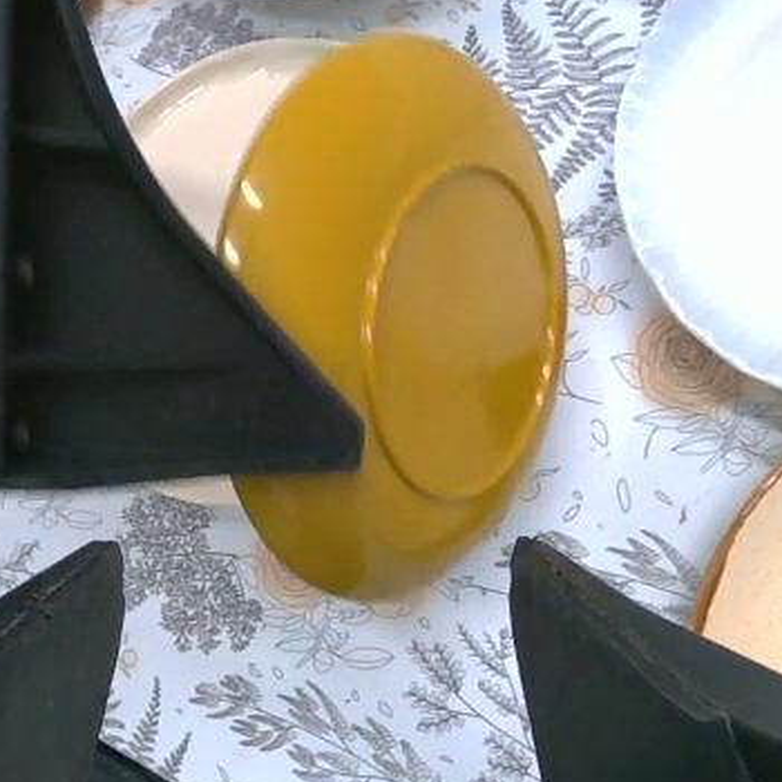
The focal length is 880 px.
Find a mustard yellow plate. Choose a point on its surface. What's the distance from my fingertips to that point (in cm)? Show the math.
Where the fingertips would meet: pixel (314, 561), depth ≈ 14.9 cm
Mustard yellow plate: pixel (389, 220), depth ≈ 20.0 cm
Forward = object depth − fingertip depth = 20.0 − 14.9 = 5.1 cm
Right of the fingertips ≈ 1.7 cm
Down from the fingertips ≈ -7.1 cm
Straight-line distance = √(forward² + right² + down²) = √(5.1² + 1.7² + (-7.1)²) = 8.9 cm
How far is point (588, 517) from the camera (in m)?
0.32
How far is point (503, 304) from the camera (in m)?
0.24
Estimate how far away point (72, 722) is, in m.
0.12
